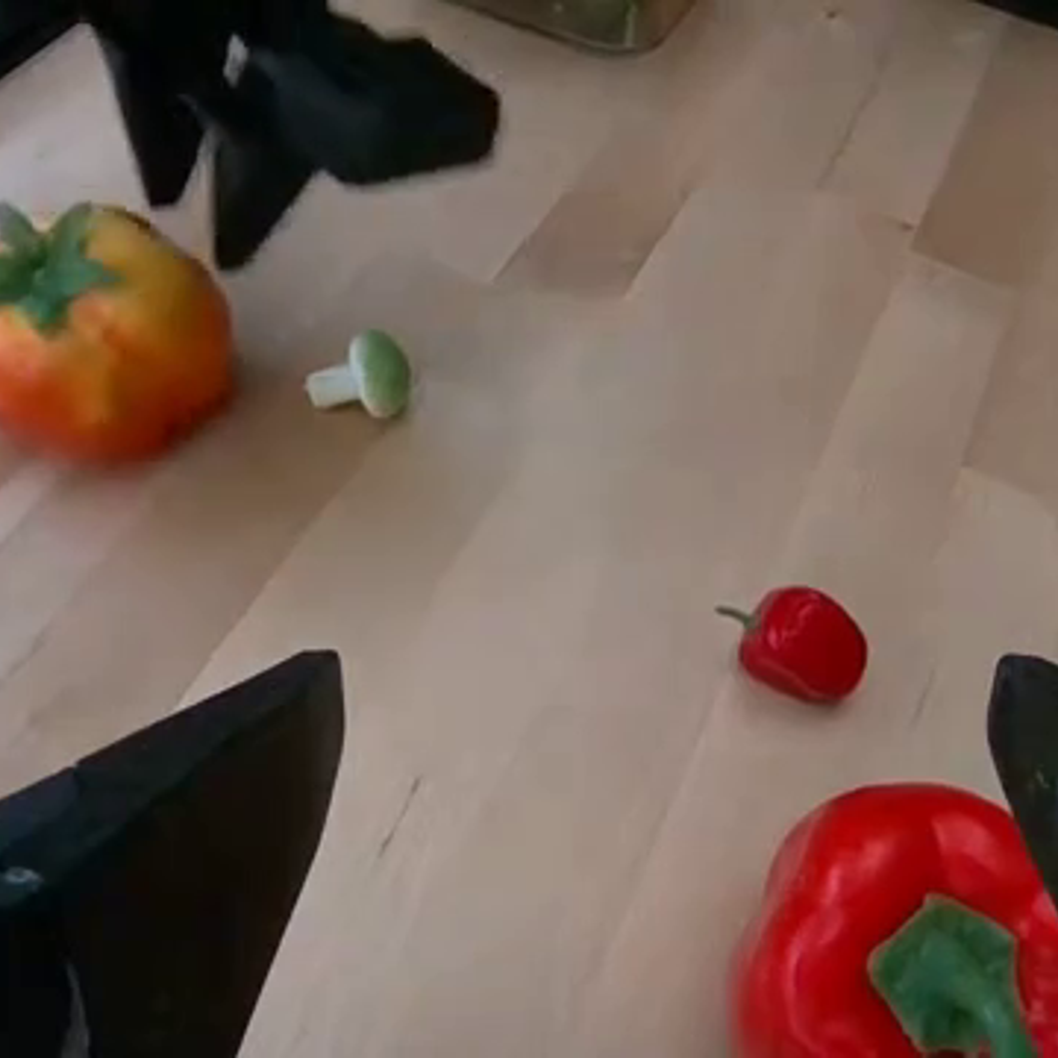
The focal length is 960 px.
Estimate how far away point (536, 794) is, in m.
0.269
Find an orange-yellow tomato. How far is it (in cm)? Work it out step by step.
Location: (98, 380)
Endpoints: (89, 207), (89, 456)
Apparent size = 456 - 207 = 249 px
Real size ≈ 7.7 cm
Depth = focal length · real size / apparent size = 960 · 7.7 / 249 = 29.7 cm
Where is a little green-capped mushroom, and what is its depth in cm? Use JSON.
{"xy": [368, 380], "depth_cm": 31.3}
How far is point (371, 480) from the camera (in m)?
0.318
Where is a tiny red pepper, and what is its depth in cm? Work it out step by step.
Location: (803, 645)
Endpoints: (775, 591), (826, 700)
Apparent size = √((826 - 775)² + (700 - 591)²) = 120 px
Real size ≈ 3.5 cm
Depth = focal length · real size / apparent size = 960 · 3.5 / 120 = 28.0 cm
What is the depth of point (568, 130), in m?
0.419
